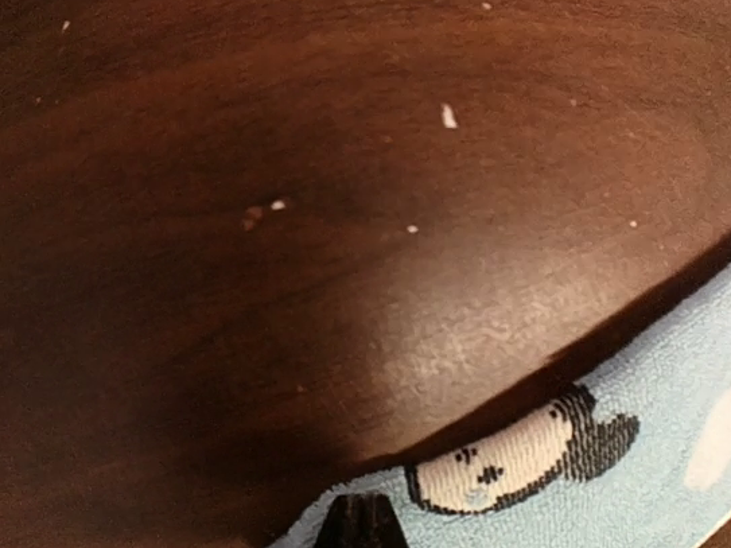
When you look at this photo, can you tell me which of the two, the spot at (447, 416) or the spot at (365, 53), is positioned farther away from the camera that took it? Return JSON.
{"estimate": "spot at (447, 416)"}
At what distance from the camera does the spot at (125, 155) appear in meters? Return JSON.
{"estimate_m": 0.07}
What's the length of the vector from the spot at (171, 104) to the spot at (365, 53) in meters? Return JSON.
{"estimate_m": 0.03}
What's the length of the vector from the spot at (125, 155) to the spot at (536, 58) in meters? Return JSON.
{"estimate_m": 0.08}
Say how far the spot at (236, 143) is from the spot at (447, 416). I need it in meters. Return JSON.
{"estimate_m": 0.07}
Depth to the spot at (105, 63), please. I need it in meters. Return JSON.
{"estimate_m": 0.06}
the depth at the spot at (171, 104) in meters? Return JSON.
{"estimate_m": 0.07}
